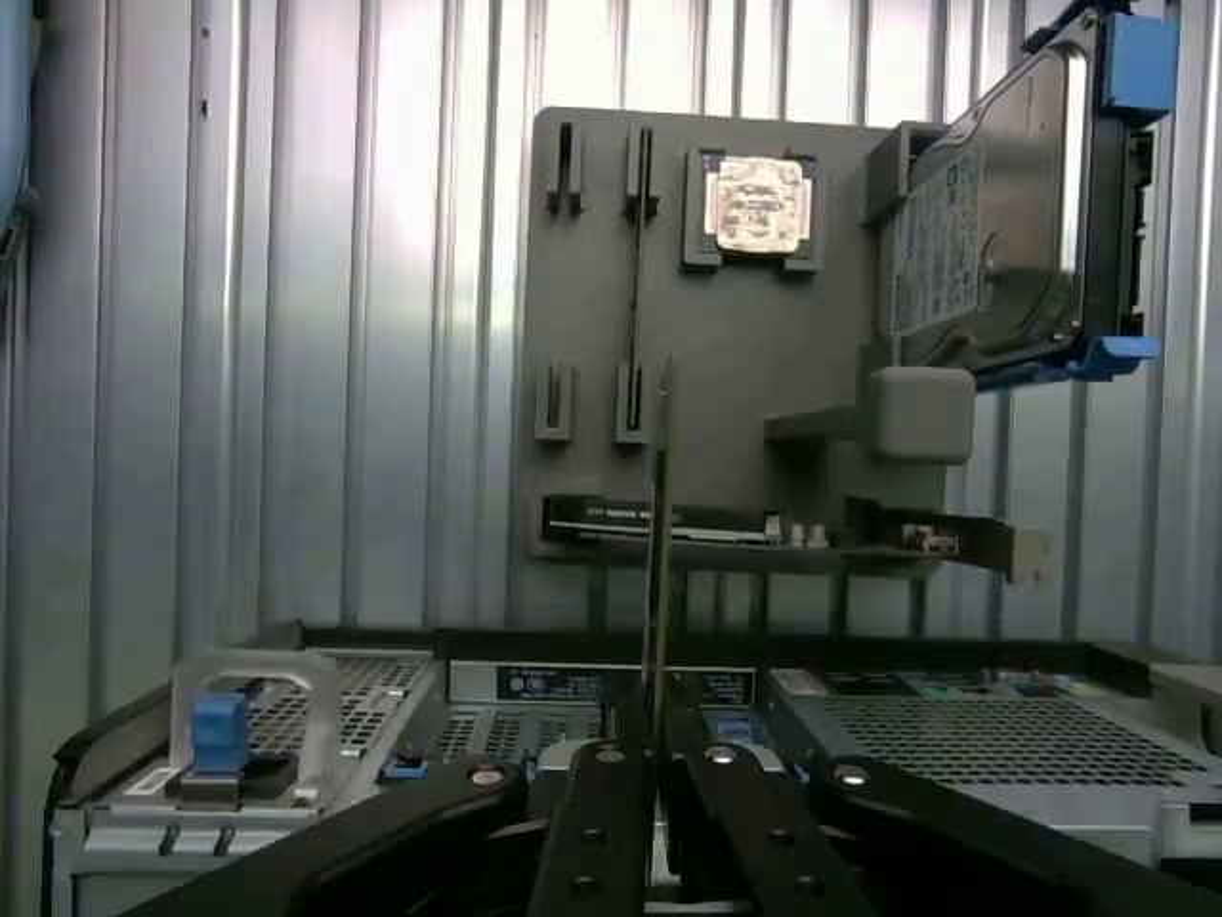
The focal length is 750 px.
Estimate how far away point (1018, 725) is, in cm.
28.5
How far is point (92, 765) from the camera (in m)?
0.201
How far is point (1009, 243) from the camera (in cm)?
24.9
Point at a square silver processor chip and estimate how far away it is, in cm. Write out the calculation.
Position in the image: (760, 201)
Edges: (711, 205), (808, 205)
Apparent size = 808 - 711 = 97 px
Actual size ≈ 4.6 cm
Distance = focal length × actual size / apparent size = 750 × 4.6 / 97 = 35.6 cm
